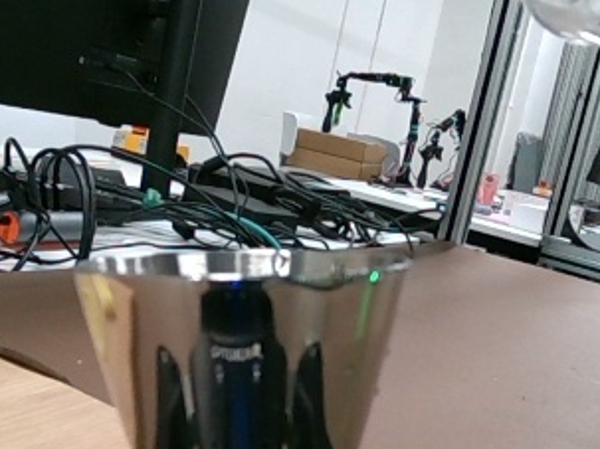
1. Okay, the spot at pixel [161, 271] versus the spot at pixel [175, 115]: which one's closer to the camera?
the spot at pixel [161, 271]
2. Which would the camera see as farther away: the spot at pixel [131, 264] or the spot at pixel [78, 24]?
the spot at pixel [78, 24]
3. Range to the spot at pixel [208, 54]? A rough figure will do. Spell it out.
one hundred four centimetres
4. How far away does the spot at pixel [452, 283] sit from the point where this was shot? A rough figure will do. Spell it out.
seventy-nine centimetres
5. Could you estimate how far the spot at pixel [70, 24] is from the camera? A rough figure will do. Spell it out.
ninety-one centimetres
